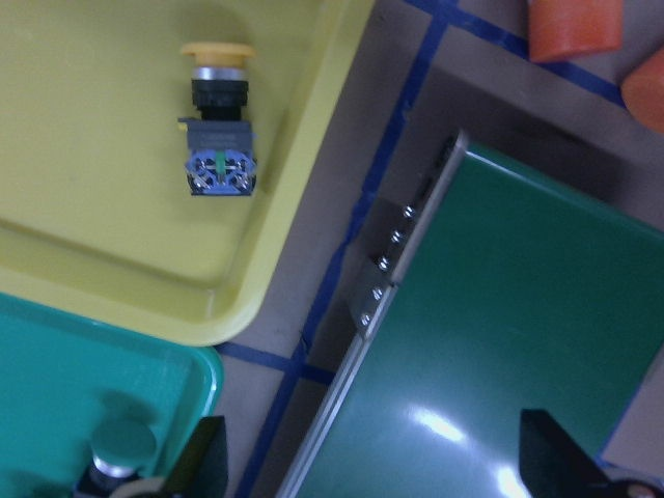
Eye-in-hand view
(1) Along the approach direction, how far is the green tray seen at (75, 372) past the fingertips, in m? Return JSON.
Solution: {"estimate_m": 0.135}
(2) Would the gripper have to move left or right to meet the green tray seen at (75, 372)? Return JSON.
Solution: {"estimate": "left"}
